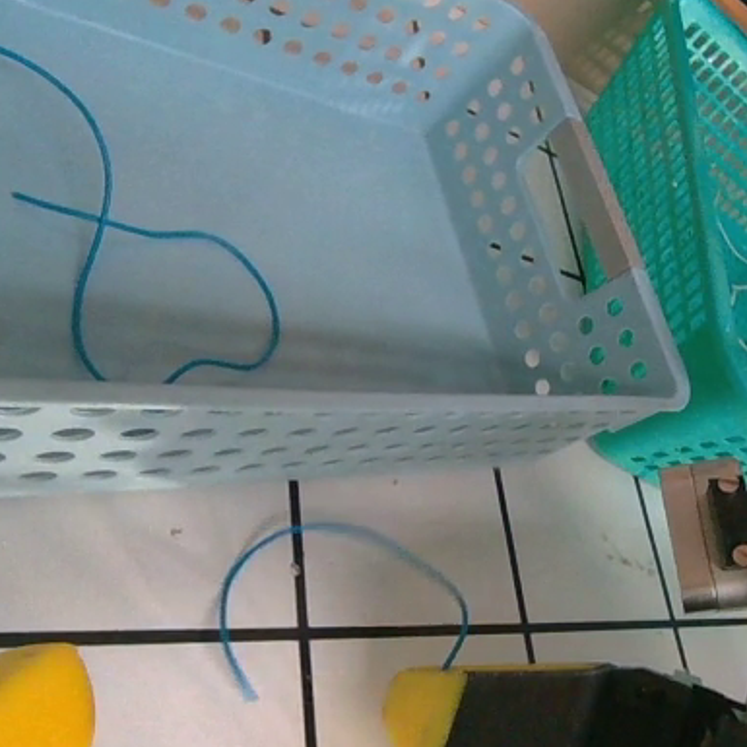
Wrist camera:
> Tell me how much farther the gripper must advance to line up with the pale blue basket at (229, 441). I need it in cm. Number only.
10.8
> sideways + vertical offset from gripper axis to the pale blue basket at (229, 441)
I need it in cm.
left 6.2, then down 2.6
